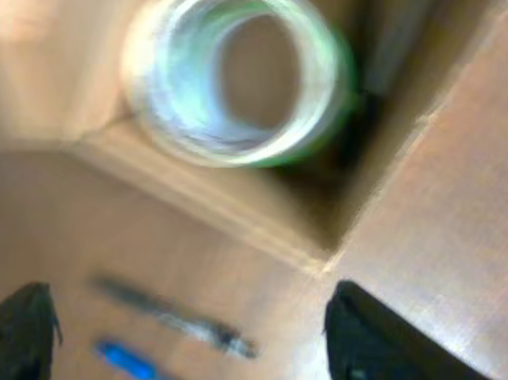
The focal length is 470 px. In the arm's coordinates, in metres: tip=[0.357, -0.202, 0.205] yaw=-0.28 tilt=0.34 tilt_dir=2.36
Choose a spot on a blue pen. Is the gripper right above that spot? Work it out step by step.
Blue pen: at (116, 353)
Going straight down, the gripper lands at: (303, 99)
Error right in the picture ≈ -0.139 m
Error up in the picture ≈ -0.229 m
Picture right, in the arm's axes = (cos(yaw), sin(yaw)) = (cos(-0.28), sin(-0.28)) = (0.961, -0.276)
Picture up, in the arm's axes = (-sin(yaw), cos(yaw)) = (0.276, 0.961)
Move = error right · picture right + error up · picture up = -0.139 · (0.961, -0.276) + (-0.229) · (0.276, 0.961) = (-0.197, -0.182) m
Target = tip + move = (0.357, -0.202) + (-0.197, -0.182) = (0.160, -0.384) m
Length of the move = √((-0.197)² + (-0.182)²) = 0.268 m
Lined up (within 0.02 m)? 0.268 ≥ 0.02, so no
